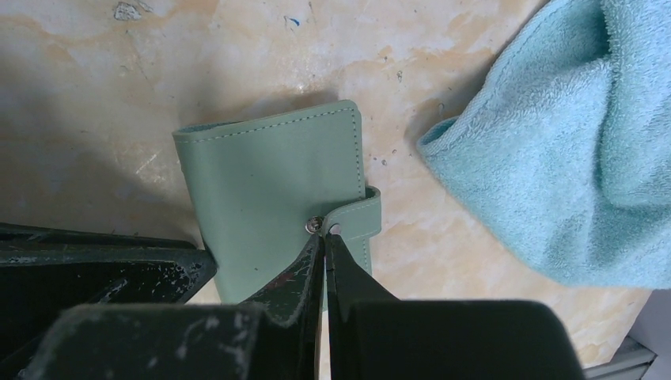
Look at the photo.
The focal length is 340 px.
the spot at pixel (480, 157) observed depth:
17 centimeters
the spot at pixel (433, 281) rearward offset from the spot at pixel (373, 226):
6 centimeters
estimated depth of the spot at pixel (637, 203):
22 centimeters
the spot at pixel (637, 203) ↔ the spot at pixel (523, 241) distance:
8 centimeters
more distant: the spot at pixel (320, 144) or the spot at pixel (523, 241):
the spot at pixel (523, 241)
